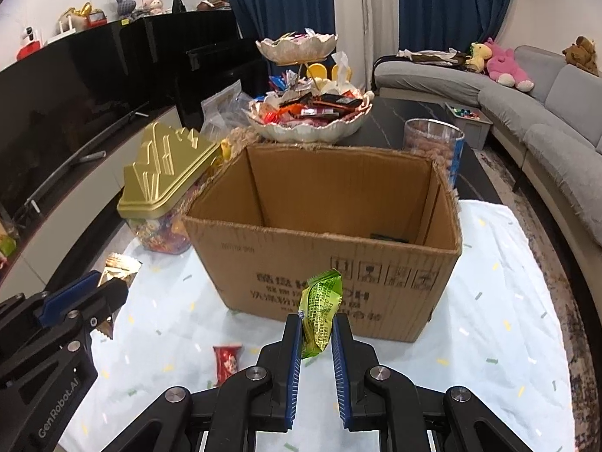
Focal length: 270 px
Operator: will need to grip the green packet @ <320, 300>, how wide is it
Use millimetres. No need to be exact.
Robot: 16 mm
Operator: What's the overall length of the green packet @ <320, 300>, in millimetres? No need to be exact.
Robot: 41 mm
